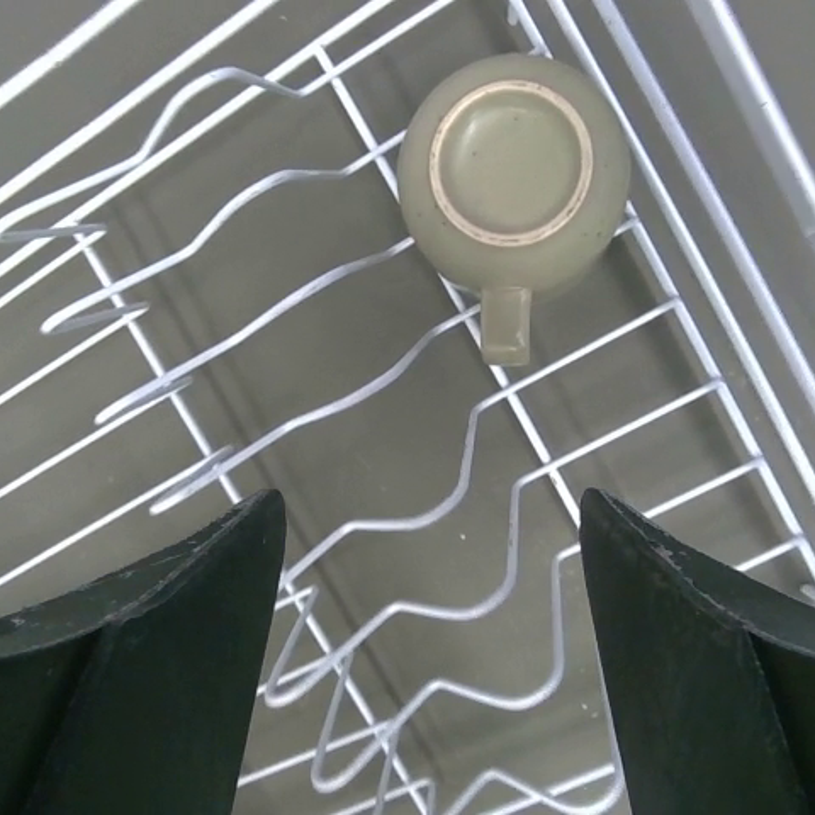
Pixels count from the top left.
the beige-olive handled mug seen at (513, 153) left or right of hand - Right
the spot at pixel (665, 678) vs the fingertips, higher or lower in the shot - Lower
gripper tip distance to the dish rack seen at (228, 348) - 14.8 cm
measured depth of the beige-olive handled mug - 16.3 cm
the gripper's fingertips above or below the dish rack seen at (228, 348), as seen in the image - Below
